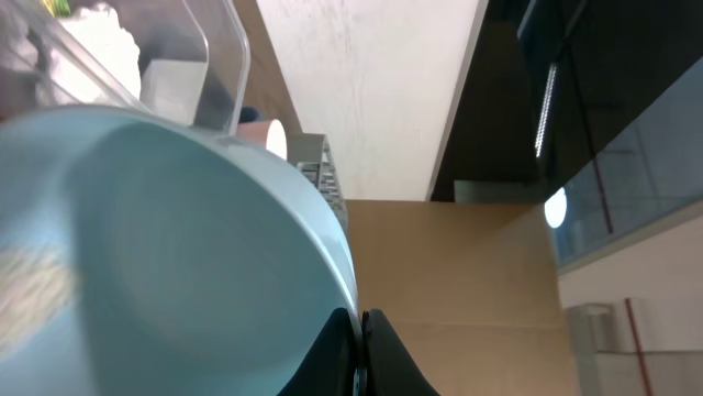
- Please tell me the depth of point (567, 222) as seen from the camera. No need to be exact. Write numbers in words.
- two hundred thirty-two centimetres
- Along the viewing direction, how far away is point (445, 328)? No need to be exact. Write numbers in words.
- one hundred fifteen centimetres
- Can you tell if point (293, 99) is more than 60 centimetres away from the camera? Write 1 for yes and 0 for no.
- 1
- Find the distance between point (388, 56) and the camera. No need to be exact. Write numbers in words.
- sixty-seven centimetres
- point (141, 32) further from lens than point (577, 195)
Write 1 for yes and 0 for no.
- 0
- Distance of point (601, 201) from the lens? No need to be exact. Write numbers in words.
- two hundred four centimetres
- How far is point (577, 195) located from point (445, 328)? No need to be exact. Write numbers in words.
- one hundred fifty-eight centimetres
